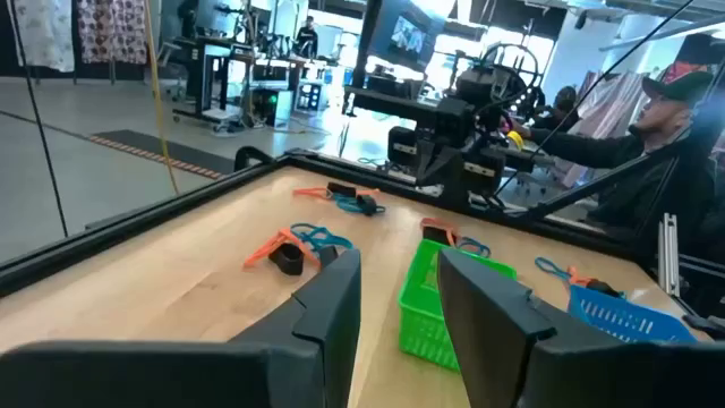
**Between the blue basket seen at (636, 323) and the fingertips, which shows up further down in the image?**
the blue basket seen at (636, 323)

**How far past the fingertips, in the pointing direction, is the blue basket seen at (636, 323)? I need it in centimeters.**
23.9

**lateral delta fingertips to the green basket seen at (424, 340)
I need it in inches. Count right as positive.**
1.6

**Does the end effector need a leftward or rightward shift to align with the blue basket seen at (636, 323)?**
right

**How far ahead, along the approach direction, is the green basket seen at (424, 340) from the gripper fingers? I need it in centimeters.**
16.8

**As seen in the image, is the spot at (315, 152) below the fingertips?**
no

